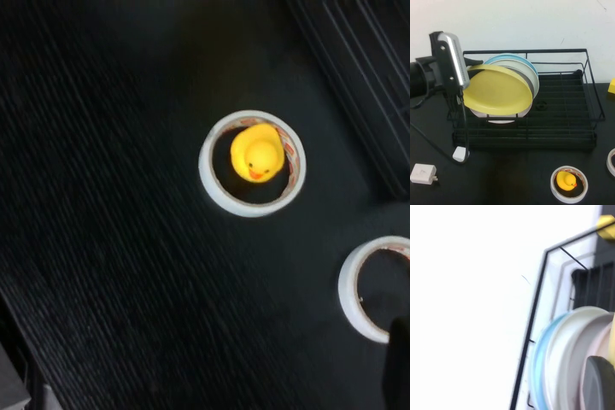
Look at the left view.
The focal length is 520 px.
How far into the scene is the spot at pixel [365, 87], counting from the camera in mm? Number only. 495
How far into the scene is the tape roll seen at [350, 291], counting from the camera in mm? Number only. 450
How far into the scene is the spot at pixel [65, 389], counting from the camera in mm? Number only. 404
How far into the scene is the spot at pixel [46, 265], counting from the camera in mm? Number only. 420
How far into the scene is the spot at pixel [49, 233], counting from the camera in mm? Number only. 425
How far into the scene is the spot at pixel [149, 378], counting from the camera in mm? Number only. 419
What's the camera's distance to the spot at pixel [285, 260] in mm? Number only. 463
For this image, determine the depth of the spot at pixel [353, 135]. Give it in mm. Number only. 505
